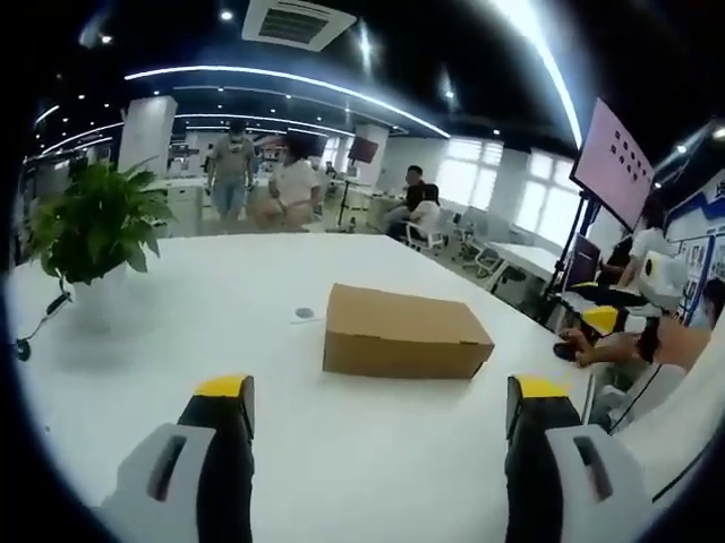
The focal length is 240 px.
### Between the spot at pixel (497, 311) and the spot at pixel (449, 170), how much farther out is the latter?
Depth difference is 4.4 m.

### How far does the spot at pixel (477, 230) lie from the point of view of this shot?
Somewhere near 3.9 m.

### How far away does the spot at pixel (455, 432) sit from the point where this was shot?
Roughly 0.3 m from the viewpoint.

### Which is farther out, the spot at pixel (485, 256) or the spot at pixel (435, 223)?
The spot at pixel (435, 223).

